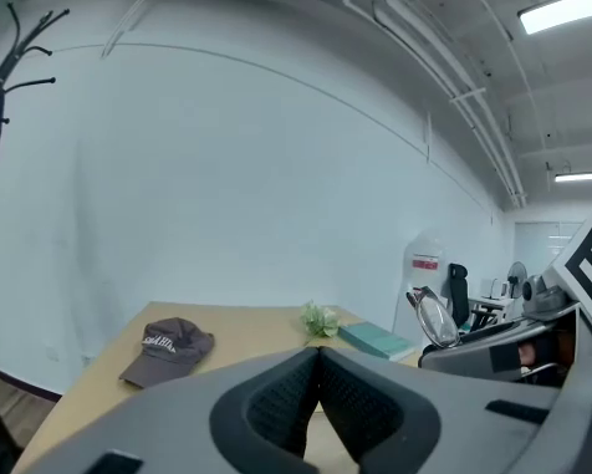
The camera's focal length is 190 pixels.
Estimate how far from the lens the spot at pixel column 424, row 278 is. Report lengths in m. approx. 1.36 m
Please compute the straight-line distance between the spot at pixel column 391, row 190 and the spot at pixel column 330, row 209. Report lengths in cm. approx. 67 cm
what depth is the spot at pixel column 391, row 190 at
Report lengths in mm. approx. 1485 mm
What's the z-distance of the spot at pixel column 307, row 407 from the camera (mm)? approx. 81 mm
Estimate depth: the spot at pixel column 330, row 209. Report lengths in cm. approx. 124 cm
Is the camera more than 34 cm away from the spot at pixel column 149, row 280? yes
